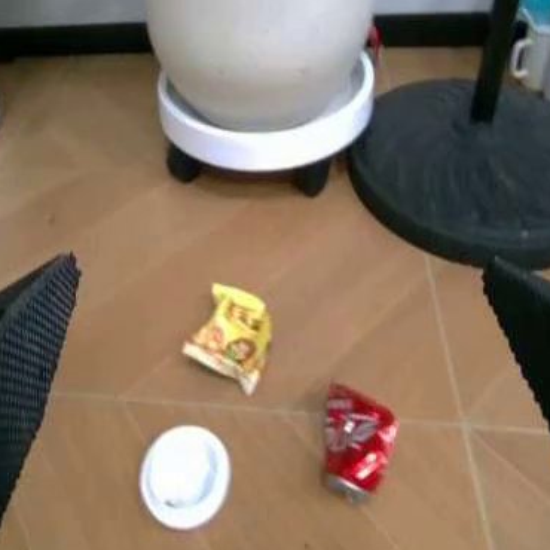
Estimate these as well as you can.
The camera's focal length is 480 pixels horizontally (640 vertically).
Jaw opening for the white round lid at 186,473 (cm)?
Maybe 9.7 cm.
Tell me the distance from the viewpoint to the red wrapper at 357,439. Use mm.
The red wrapper at 357,439 sits about 474 mm away.
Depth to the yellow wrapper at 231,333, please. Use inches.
24.3 in or so.
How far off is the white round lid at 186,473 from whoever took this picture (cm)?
Looks like 51.0 cm.
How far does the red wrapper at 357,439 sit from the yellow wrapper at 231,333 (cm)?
I'd say 20.1 cm.
